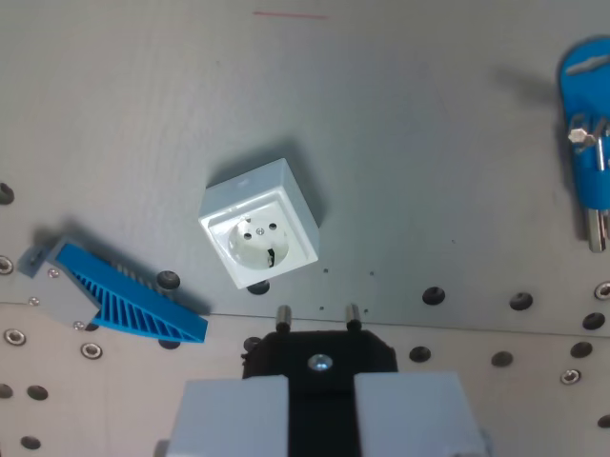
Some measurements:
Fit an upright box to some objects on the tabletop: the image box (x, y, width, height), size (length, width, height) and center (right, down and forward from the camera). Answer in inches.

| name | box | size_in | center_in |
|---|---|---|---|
| white power socket | [199, 159, 120, 129] | [2.5, 2.5, 2.0] | [-1.1, -0.2, 15.6] |
| blue tool holder | [55, 244, 153, 99] | [4.7, 1.3, 1.4] | [-5.2, 2.1, 17.3] |

